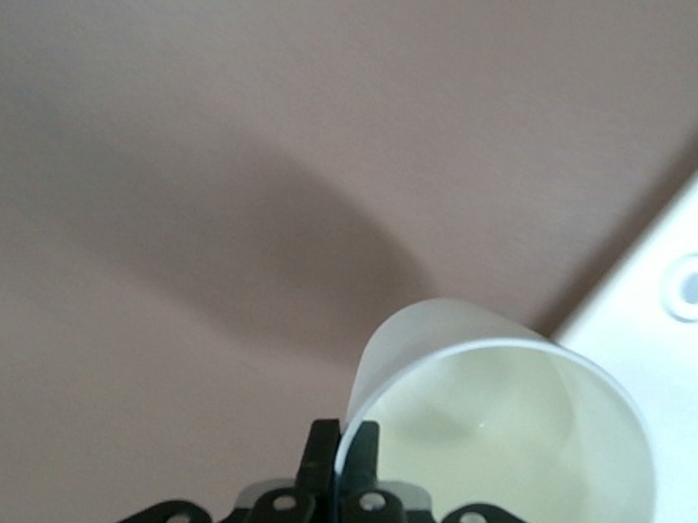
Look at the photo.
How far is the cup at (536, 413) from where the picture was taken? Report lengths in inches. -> ~7.7 in
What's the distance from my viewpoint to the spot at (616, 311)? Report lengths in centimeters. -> ~25.6 cm
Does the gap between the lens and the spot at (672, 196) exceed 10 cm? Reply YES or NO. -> YES
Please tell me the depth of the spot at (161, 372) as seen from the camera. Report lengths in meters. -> ~0.264 m
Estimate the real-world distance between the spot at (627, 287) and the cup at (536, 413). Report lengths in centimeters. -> ~9.1 cm
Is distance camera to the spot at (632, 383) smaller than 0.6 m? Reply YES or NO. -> YES
